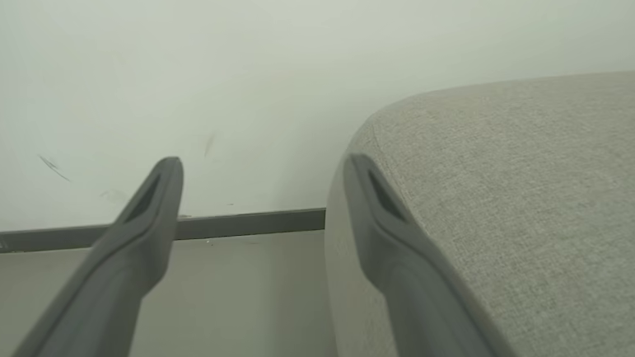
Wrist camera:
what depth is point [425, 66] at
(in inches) 25.0 inches
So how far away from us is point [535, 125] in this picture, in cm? 31.6 centimeters
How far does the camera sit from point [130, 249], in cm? 7.7 centimeters
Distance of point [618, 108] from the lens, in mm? 326 millimeters
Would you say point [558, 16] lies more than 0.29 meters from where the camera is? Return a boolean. True
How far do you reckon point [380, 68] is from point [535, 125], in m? 0.339 meters
